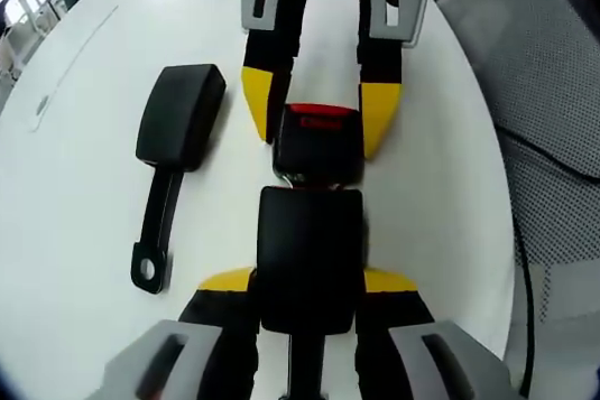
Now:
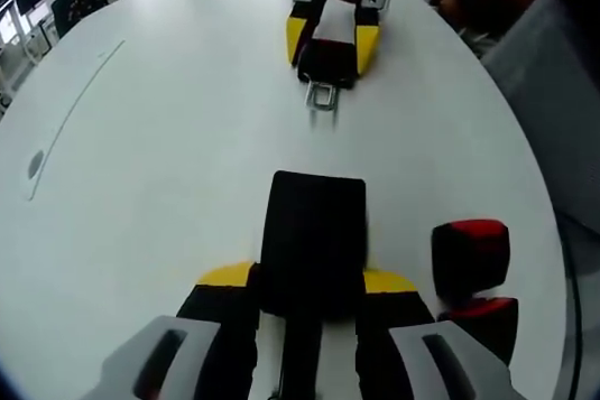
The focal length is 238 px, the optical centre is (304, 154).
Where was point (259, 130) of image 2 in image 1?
[189, 49]
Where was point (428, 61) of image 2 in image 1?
out of view
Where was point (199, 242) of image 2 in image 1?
[130, 122]
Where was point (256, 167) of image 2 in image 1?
hidden
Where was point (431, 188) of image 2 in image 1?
[312, 83]
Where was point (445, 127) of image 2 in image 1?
[353, 39]
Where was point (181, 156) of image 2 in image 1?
[136, 72]
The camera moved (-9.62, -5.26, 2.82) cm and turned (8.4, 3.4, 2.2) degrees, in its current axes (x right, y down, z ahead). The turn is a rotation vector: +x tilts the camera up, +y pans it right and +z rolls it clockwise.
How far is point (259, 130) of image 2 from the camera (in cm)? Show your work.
Match in image 1: (189, 49)
Lens distortion: too large to triangulate
Depth by eye ≈ 17.6 cm
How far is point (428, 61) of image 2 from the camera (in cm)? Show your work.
Match in image 1: out of view, so can't triangulate
Depth by eye ≈ 24.0 cm
